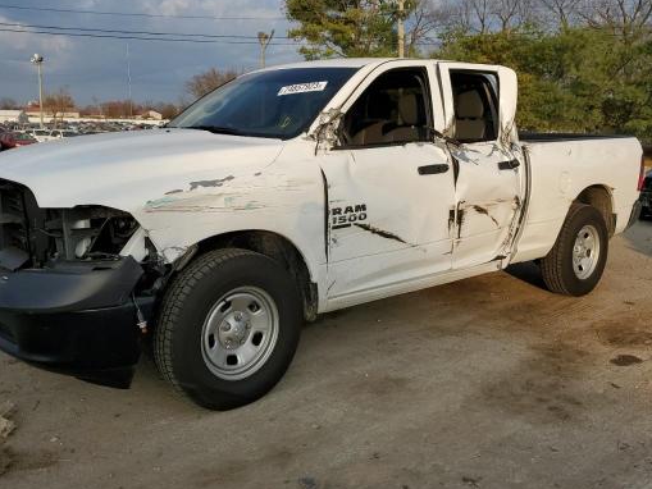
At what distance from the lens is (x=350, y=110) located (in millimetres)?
4120

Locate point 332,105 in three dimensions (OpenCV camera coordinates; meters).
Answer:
(0.04, -0.84, 3.95)

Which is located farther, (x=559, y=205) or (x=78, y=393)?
(x=559, y=205)

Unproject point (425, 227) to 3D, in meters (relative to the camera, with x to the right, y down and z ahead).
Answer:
(0.66, -0.12, 4.39)

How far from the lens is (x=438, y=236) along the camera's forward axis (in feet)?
14.8

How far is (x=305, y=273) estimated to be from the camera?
153 inches

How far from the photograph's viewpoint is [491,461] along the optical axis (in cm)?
316

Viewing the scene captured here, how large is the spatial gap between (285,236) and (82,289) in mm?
1136

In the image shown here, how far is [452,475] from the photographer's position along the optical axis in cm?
303

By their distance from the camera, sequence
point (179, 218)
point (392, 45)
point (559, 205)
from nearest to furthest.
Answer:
point (179, 218) < point (559, 205) < point (392, 45)

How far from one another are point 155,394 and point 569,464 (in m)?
2.27

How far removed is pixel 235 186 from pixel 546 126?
70.7ft

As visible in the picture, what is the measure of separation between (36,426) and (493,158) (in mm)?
3485

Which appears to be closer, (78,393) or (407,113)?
(78,393)

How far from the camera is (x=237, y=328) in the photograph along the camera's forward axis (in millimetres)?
3599

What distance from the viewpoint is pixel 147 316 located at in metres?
3.16

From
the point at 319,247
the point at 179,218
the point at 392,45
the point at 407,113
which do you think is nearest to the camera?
the point at 179,218

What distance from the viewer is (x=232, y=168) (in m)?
3.41

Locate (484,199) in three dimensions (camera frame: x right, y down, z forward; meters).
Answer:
(1.14, -0.33, 4.77)

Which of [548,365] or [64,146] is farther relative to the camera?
[548,365]

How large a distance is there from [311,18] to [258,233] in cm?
3177

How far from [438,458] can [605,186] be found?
3861mm

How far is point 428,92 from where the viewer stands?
4.54 metres
